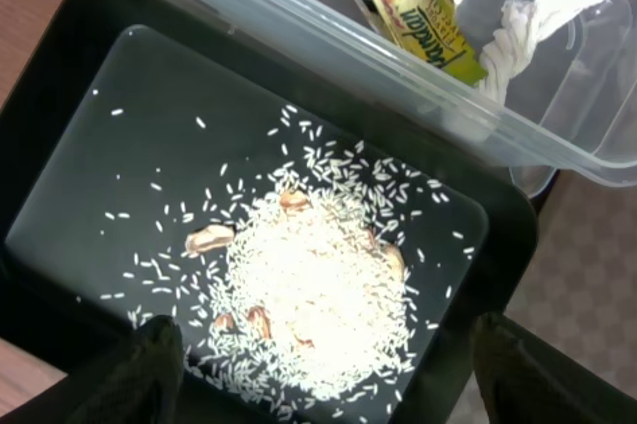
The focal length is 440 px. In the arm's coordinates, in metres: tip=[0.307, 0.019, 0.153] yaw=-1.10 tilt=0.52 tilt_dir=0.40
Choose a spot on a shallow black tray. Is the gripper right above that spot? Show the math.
Shallow black tray: at (61, 330)
Where the gripper would land: (311, 257)
Gap right in the image ≈ -0.139 m
Gap up in the image ≈ -0.040 m
Image right, in the arm's axes = (cos(yaw), sin(yaw)) = (cos(-1.10), sin(-1.10)) = (0.454, -0.891)
Image up, in the arm's axes = (-sin(yaw), cos(yaw)) = (0.891, 0.454)
Move = gap right * image right + gap up * image up = -0.139 * (0.454, -0.891) + (-0.040) * (0.891, 0.454) = (-0.099, 0.106) m
New position = tip + move = (0.307, 0.019) + (-0.099, 0.106) = (0.208, 0.125) m
Length of the move = sqrt((-0.099)^2 + 0.106^2) = 0.145 m
Lined up (within 0.02 m)? 0.145 >= 0.02, so no
